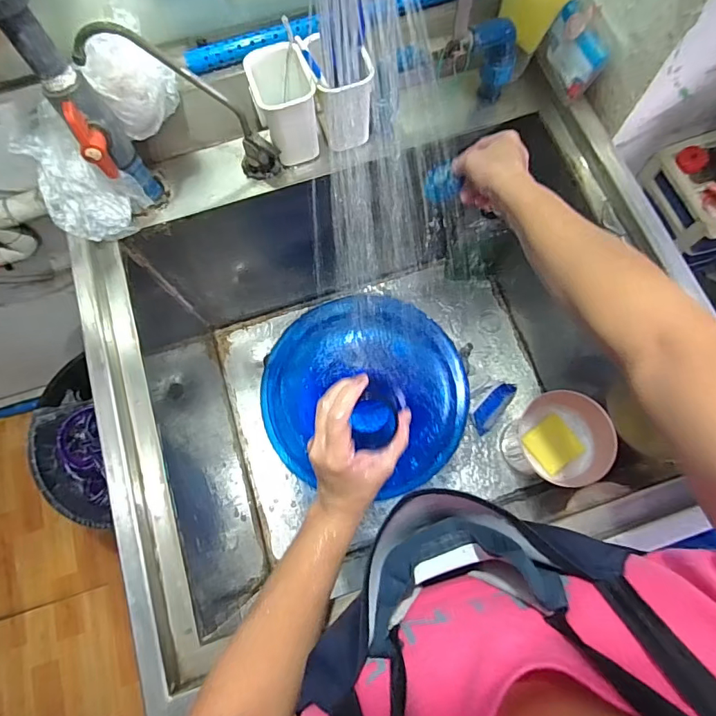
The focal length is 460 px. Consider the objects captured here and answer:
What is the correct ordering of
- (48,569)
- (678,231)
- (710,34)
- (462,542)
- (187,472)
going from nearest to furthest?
(462,542) < (710,34) < (678,231) < (187,472) < (48,569)

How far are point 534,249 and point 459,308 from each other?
1.877 ft

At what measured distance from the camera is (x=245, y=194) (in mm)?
644

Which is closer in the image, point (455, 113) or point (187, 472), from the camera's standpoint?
point (455, 113)

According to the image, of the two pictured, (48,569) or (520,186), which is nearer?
(520,186)

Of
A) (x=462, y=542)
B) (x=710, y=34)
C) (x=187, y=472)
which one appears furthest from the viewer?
(x=187, y=472)

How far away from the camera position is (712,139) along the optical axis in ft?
2.344

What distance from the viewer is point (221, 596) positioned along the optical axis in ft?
2.765

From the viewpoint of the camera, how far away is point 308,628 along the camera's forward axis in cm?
39.0

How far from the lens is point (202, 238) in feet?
3.253

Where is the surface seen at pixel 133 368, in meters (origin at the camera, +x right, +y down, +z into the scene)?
(-0.276, 0.012, 0.567)

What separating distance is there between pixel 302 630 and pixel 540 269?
39.3 cm

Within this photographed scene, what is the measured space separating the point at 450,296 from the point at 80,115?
0.742 metres

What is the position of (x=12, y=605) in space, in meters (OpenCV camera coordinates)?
(-1.029, 0.737, 1.371)

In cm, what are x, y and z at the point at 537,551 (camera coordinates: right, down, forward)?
(11.1, 12.0, 28.6)

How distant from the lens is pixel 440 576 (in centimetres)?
32.1

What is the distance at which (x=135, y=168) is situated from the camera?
1.918 feet

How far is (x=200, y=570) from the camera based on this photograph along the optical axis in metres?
0.868

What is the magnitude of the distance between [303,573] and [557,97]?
687mm

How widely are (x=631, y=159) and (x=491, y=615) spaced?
727 mm

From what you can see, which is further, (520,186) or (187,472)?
(187,472)

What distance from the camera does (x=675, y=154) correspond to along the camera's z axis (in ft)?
2.365

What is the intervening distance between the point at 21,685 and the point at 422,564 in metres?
1.609
